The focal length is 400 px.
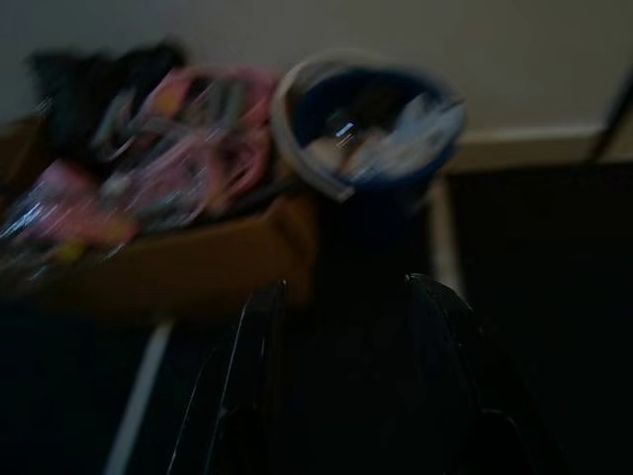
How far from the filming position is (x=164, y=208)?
1.994 ft

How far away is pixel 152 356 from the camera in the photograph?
0.839 metres

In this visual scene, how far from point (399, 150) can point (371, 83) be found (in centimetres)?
16.1

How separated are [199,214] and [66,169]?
10.69 inches

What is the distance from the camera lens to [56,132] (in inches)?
29.72

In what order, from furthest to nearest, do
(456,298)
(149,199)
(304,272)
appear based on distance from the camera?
(304,272) > (149,199) > (456,298)

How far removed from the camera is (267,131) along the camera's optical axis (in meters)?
0.683

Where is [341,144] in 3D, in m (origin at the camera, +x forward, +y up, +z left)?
(0.750, 0.163, -0.045)

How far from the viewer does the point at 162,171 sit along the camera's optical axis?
0.629 metres

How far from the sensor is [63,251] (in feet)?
1.882

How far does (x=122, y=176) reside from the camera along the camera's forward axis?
0.670 metres

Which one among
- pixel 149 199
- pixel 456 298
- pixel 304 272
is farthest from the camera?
pixel 304 272

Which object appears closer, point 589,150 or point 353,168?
point 353,168

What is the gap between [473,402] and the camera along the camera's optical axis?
0.066 meters

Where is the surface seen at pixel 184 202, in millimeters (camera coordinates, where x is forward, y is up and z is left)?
(605, 45, 201)

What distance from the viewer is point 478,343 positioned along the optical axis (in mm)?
75

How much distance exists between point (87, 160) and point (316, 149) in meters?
0.416

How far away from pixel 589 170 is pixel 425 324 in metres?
1.016

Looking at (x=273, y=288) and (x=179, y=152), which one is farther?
(x=179, y=152)

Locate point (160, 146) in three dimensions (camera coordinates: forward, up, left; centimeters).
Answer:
(65.7, 14.0, 25.7)

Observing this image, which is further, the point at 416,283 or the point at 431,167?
the point at 431,167

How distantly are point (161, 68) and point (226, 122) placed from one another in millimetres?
236

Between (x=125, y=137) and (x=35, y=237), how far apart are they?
8.58 inches
